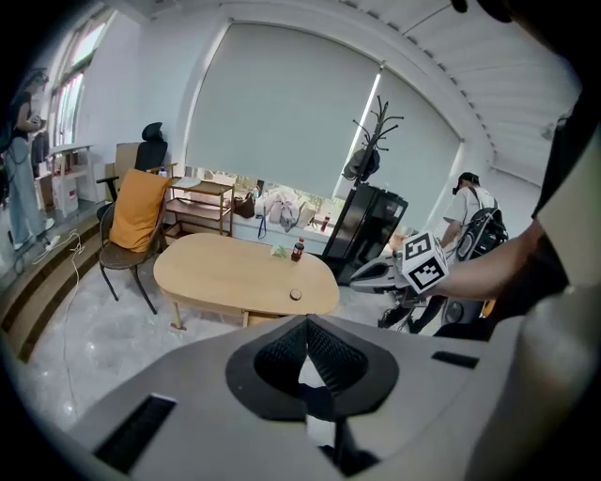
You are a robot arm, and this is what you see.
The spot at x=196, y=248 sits 709 mm from the camera.
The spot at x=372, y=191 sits 1065 mm from the camera.
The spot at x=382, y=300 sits 1480 mm from the camera.
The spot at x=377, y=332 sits 73 mm from the camera.
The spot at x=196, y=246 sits 719 mm from the camera.
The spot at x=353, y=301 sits 1362 mm from the camera.
